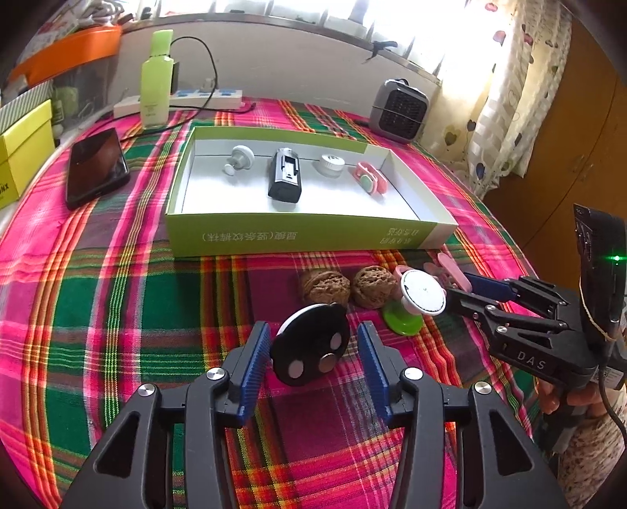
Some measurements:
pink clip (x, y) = column 368, row 182
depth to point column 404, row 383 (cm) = 7.3
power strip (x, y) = column 184, row 100
